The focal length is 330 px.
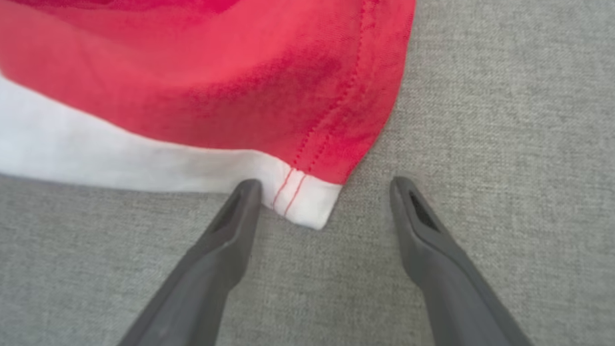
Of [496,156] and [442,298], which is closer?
[442,298]

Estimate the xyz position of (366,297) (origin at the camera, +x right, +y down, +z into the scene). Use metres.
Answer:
(0.018, 0.037, 0.095)

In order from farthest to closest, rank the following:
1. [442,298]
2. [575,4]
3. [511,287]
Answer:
[575,4], [511,287], [442,298]

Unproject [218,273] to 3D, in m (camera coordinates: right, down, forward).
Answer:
(-0.021, 0.024, 0.079)

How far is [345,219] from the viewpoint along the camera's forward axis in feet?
0.337

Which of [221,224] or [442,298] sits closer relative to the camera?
[442,298]

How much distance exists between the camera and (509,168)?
0.318 feet

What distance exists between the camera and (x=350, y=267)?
0.323 feet

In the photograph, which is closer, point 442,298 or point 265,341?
point 442,298

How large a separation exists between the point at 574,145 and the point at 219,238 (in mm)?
111

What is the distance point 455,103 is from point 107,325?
0.453ft

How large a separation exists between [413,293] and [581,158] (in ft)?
0.223

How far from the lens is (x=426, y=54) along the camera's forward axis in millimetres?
114

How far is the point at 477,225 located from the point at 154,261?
105 millimetres

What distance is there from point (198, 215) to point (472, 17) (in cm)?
12.2

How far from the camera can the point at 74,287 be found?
116 millimetres

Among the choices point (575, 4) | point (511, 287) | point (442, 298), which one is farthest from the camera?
point (575, 4)

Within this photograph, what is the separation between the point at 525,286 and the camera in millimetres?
87

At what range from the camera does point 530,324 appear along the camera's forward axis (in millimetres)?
84

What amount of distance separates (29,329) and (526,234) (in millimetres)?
169

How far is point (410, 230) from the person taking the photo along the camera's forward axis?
85mm

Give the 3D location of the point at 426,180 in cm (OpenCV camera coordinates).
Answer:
(3.8, 0.2, 10.1)

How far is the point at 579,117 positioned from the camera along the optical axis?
9.7cm
